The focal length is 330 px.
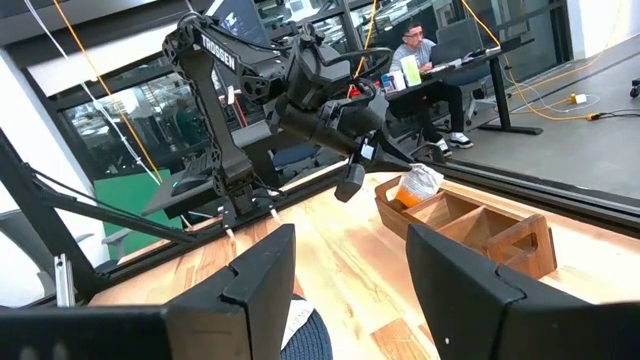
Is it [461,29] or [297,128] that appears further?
[461,29]

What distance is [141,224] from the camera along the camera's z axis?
0.702 m

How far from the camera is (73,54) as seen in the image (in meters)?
3.389

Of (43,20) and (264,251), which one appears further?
(43,20)

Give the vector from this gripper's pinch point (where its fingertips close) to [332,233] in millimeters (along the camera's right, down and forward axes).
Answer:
(0, 73, 454)

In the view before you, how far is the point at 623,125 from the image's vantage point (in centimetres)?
249.5

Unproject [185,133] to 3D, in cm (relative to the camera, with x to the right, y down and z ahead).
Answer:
(-160.6, -53.7, 368.1)

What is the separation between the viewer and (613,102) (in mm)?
2923

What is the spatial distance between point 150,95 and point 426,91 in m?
2.939

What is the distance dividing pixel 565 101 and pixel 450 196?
389.9cm

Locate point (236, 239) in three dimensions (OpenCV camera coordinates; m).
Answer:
(-0.194, 0.128, 0.702)

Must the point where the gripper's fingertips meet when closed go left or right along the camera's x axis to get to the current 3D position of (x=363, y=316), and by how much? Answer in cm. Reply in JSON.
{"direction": "right", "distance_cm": 3.0}

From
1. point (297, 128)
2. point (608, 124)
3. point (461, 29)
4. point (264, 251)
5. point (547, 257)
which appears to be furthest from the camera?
point (461, 29)

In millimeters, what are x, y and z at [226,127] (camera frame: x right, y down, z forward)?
(-209, -111, 678)

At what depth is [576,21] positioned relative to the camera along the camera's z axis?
4.354 metres

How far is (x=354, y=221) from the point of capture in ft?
1.889

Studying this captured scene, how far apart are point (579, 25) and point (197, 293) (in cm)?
590.1

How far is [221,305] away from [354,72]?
0.390m

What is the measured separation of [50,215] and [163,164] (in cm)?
332.0

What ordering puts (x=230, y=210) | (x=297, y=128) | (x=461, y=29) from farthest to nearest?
1. (x=461, y=29)
2. (x=230, y=210)
3. (x=297, y=128)

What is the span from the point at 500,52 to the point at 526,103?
4.611 feet

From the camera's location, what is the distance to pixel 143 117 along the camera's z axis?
140.99 inches

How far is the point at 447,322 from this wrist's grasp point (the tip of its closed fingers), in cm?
3.9

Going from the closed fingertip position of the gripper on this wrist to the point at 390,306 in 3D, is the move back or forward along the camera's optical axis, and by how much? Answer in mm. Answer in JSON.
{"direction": "forward", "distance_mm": 238}

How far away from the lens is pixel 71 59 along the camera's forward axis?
11.130ft

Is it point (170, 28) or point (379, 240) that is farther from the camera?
point (170, 28)

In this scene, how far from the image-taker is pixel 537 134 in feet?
9.725
